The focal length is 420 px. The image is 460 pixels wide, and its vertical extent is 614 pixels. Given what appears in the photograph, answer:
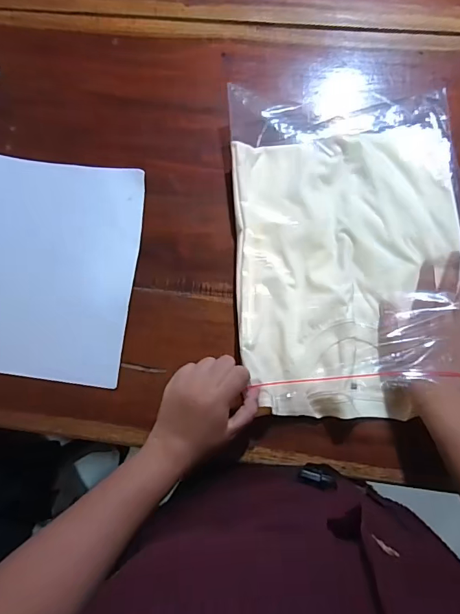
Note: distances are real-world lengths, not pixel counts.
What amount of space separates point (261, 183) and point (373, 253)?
16.3 cm

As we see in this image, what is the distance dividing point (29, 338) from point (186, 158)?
1.016ft

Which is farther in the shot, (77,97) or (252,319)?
(77,97)

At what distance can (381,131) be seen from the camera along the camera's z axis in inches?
20.42

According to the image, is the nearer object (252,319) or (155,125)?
(252,319)

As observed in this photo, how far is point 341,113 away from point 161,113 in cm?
24.0

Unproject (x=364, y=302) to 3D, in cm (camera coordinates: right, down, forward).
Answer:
(16.3, -0.6, 50.6)

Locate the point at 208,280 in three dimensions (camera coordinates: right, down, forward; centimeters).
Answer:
(-2.7, -3.4, 53.2)

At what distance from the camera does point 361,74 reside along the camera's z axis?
54.1cm

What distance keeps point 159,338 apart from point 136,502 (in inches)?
7.48

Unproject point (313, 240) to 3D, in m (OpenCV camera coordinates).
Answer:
(0.102, -0.081, 0.508)

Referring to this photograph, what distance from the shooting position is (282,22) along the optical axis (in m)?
0.567

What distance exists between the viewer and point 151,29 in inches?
22.47

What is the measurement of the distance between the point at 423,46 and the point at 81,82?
47.0 cm

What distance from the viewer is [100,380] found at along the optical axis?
0.525 meters

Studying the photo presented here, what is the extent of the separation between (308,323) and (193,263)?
163mm

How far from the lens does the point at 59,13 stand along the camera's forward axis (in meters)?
0.585

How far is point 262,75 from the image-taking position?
55.6cm

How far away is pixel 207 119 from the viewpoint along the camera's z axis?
21.97 inches

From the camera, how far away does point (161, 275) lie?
1.775ft
